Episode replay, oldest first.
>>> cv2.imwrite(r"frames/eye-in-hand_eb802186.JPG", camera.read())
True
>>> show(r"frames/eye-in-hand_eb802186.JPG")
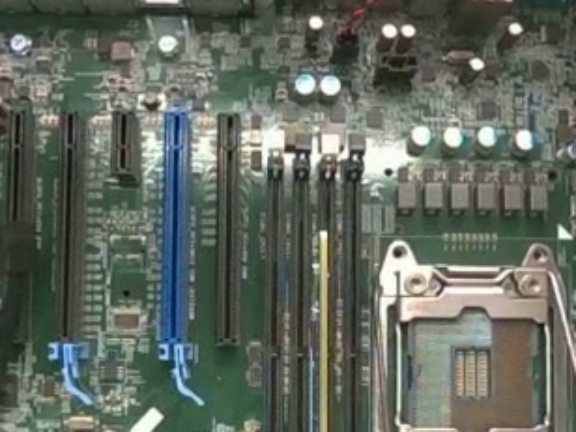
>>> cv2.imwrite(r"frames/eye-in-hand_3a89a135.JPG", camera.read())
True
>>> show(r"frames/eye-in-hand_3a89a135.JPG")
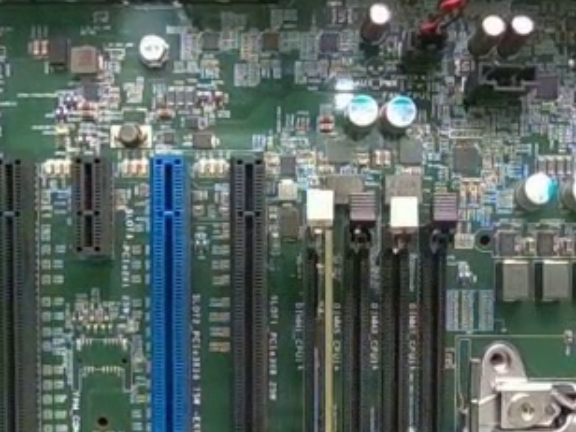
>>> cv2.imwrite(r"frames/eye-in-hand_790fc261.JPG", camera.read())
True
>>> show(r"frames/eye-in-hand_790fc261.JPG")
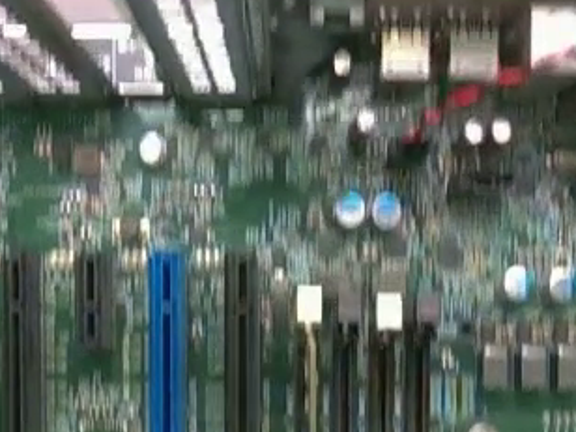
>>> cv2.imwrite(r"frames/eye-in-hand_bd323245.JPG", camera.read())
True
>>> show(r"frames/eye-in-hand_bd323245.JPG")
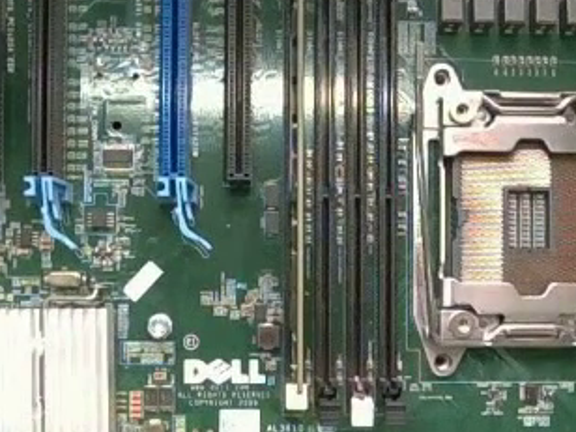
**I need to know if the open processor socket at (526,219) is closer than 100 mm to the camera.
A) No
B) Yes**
A)

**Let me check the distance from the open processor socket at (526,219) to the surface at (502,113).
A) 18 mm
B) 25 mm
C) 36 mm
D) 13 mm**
C)

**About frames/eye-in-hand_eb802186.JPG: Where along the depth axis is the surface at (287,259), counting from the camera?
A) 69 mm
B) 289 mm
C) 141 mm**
B)

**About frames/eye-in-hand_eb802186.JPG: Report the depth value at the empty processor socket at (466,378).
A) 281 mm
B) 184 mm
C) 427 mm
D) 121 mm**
A)

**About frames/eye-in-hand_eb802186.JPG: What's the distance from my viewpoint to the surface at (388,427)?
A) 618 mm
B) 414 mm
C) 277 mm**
C)

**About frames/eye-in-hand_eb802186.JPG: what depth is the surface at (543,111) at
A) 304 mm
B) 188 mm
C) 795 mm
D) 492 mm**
A)

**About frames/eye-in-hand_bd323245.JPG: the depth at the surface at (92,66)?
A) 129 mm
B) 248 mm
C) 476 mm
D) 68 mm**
B)

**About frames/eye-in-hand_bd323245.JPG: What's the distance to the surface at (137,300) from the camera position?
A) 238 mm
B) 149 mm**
A)

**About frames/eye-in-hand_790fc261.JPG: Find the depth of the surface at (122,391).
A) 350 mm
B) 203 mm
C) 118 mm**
B)

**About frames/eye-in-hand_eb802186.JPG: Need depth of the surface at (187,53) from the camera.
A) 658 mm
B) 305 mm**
B)

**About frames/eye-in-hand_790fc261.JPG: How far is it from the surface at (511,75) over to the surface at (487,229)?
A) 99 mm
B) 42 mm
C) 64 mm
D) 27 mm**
B)

